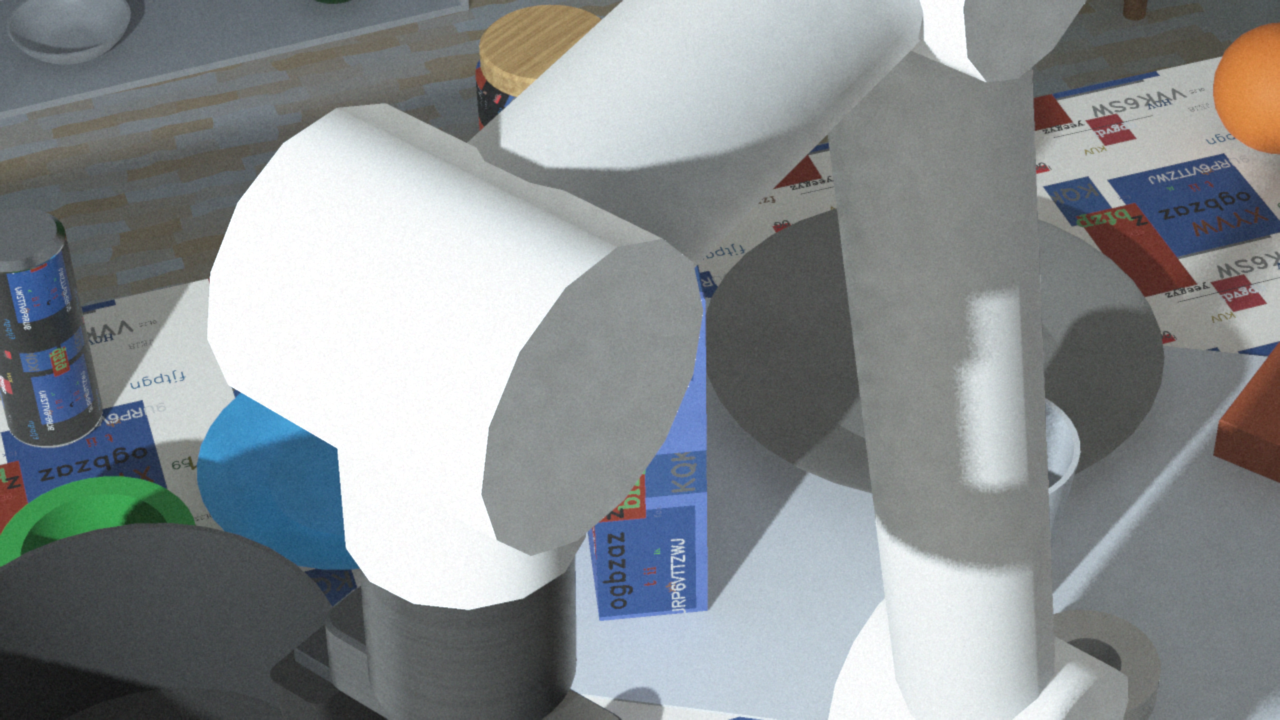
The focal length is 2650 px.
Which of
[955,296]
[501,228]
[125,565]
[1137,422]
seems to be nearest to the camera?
[501,228]

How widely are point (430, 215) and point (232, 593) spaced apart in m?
0.663

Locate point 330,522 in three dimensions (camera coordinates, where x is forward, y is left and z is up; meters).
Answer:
(1.415, 0.166, -0.087)

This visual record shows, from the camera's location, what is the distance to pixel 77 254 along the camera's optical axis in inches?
115.59

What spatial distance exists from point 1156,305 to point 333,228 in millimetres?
962

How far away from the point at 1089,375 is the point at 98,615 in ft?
1.846

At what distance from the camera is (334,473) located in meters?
1.443

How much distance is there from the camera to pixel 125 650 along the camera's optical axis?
1.309 metres

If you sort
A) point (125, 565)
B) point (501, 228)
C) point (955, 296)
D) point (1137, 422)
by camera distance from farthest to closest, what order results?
point (1137, 422)
point (125, 565)
point (955, 296)
point (501, 228)

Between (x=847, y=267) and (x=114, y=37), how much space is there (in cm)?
240.3

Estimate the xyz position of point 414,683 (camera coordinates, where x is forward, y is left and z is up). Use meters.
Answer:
(0.730, 0.062, -0.089)

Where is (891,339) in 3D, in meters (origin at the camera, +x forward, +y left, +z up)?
(0.894, -0.085, 0.007)

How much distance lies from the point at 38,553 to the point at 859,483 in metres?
0.431

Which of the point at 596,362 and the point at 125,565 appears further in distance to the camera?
the point at 125,565

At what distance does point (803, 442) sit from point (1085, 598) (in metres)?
0.177

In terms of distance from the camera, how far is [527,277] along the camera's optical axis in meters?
0.632

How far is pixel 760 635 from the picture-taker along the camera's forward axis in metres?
1.352

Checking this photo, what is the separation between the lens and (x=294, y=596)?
4.102ft

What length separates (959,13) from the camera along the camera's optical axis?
2.405 feet

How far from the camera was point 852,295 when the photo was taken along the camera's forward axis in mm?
903

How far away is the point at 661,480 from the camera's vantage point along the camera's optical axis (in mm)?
1299

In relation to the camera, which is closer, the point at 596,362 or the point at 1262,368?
the point at 596,362
